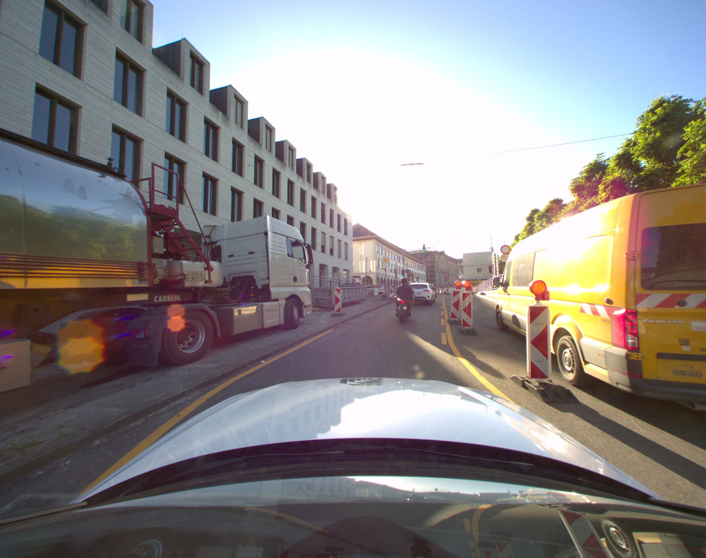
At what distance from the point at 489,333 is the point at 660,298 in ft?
16.8

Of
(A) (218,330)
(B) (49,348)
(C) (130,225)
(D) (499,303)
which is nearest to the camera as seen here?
(B) (49,348)

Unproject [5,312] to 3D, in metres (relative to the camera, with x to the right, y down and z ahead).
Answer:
(-4.27, 0.42, 3.20)

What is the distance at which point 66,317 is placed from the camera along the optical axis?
12.0 ft

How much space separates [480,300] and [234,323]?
62.2 ft

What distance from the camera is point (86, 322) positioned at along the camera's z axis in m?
4.83

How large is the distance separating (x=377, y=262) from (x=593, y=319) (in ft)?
167

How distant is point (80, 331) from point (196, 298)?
1845 mm

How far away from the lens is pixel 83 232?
3547mm

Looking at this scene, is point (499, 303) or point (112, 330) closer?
point (112, 330)

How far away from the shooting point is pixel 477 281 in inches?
1962

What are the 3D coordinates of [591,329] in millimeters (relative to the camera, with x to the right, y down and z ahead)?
(3419, 756, 3872)

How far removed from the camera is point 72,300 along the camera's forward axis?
3735 mm

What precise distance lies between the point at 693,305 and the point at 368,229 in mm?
62370

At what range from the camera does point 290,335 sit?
713 centimetres

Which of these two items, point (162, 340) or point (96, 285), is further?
point (162, 340)

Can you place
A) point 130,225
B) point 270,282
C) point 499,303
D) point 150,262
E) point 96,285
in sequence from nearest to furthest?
1. point 96,285
2. point 130,225
3. point 150,262
4. point 270,282
5. point 499,303

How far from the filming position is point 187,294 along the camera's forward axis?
555 centimetres

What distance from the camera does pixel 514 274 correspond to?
662 centimetres

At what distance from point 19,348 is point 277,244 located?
547 centimetres

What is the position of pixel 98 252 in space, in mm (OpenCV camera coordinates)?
(-3692, -343, 3755)

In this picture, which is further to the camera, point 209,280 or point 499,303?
point 499,303

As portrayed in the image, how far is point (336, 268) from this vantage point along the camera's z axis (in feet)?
131
